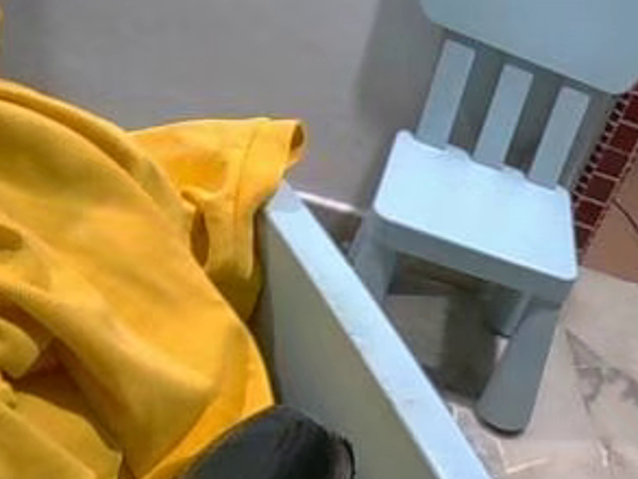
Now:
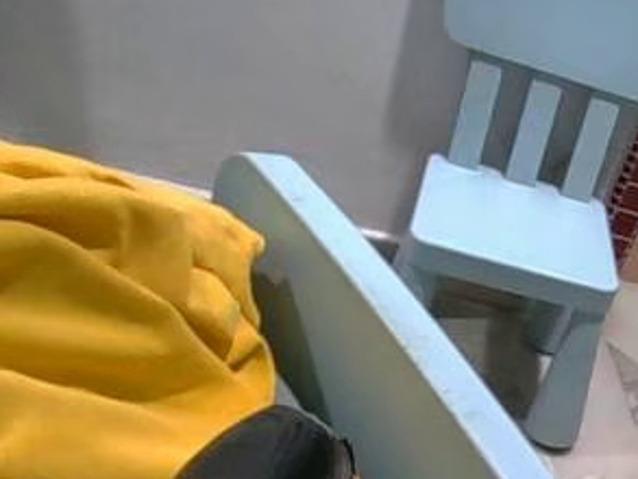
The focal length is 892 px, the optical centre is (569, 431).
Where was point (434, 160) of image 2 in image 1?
[402, 136]
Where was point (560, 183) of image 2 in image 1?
[527, 169]
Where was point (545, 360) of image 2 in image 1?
[502, 342]
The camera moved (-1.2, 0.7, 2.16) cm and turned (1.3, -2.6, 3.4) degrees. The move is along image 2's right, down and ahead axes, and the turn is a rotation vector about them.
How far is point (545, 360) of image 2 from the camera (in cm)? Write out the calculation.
Match in image 1: (502, 342)
Lens distortion: small
With the camera's turn undone = (502, 342) rotated by (-1.3, 2.6, -3.4) degrees = (538, 365)
Parallax in x = 538 − 545 = -7 px, too small to triangulate
Depth by eye ≈ 147.3 cm
